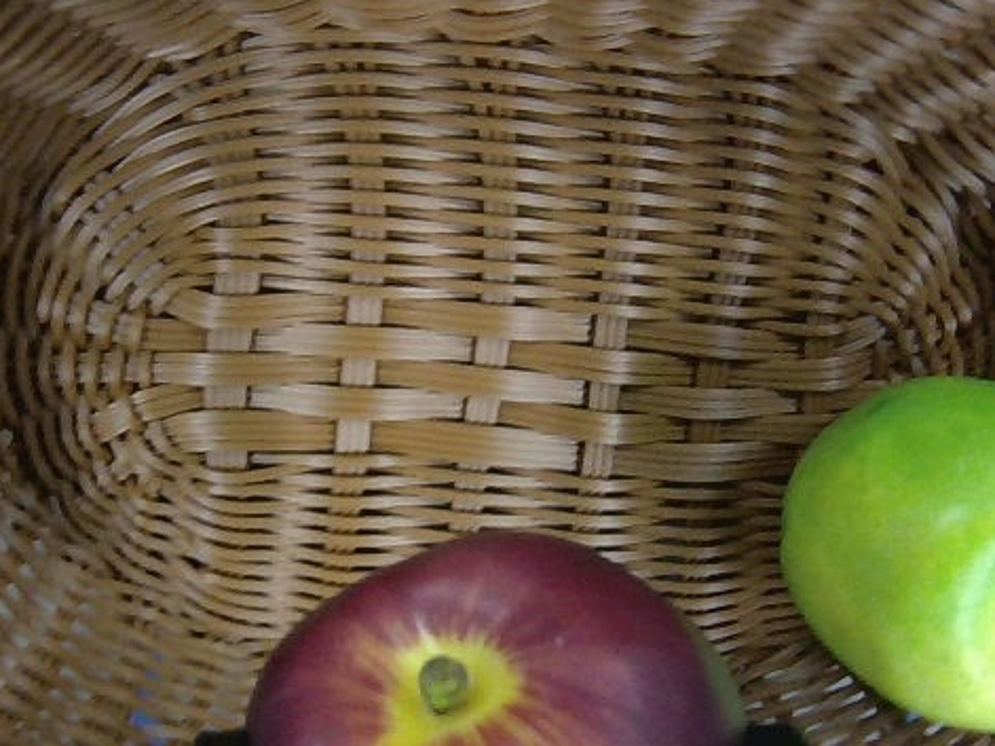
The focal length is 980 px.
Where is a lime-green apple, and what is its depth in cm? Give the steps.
Location: (939, 506)
Endpoints: (936, 377), (936, 721)
Size in the image = 721 - 377 = 344 px
Actual size ≈ 8.4 cm
Depth = focal length * actual size / size in the image = 980 * 8.4 / 344 = 23.9 cm
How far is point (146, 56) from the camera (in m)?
0.229
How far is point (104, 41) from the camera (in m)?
0.215
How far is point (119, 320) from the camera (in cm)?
24.9
